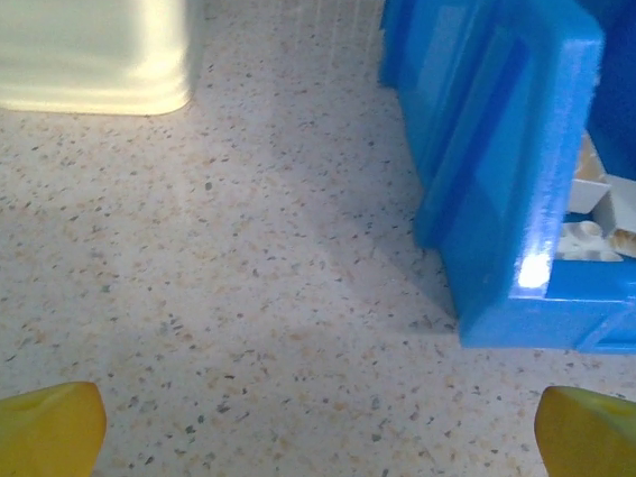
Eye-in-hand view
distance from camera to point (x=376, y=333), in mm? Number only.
172
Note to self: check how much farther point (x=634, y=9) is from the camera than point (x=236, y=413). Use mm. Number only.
113
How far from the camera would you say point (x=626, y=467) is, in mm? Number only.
67
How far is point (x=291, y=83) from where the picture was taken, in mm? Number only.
281
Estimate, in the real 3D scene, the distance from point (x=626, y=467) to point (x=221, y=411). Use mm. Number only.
116
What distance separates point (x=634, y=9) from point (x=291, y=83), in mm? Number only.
206
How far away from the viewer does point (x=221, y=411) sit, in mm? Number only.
146
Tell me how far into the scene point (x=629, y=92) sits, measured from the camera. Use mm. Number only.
257
